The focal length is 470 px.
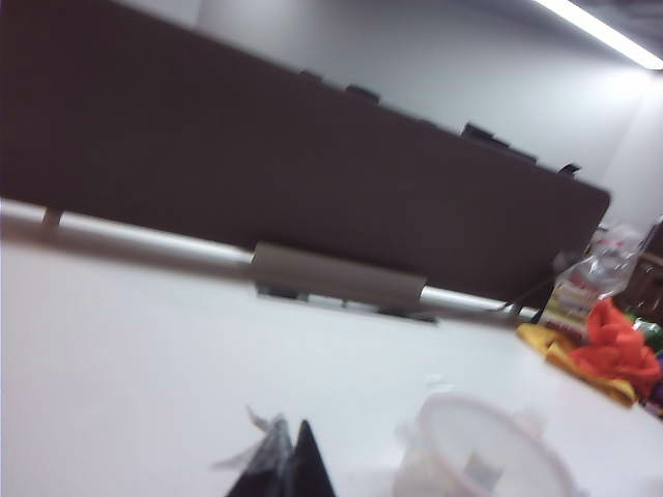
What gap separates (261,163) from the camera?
79.1cm

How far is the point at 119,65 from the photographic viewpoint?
0.668m

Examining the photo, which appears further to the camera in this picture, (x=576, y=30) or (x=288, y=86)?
(x=576, y=30)

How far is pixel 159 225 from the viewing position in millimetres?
784

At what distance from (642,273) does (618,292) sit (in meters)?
0.120

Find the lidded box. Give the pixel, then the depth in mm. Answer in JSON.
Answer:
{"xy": [487, 456], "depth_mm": 467}

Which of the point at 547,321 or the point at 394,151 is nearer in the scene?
the point at 394,151

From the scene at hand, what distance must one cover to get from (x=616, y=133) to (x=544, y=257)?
3.043m

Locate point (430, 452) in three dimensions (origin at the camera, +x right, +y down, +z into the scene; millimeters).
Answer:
(80, 180, 418)

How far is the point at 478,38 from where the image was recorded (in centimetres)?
334.3

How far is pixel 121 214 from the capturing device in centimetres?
75.9

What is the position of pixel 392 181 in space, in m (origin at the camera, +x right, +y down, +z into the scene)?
(0.097, -0.128, 0.882)

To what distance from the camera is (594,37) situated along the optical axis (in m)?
3.353

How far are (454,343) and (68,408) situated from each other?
0.630m

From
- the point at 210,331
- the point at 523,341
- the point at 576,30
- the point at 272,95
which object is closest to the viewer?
the point at 210,331

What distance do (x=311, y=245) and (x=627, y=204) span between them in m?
3.317

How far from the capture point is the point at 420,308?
968mm

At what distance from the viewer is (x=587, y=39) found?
3349 millimetres
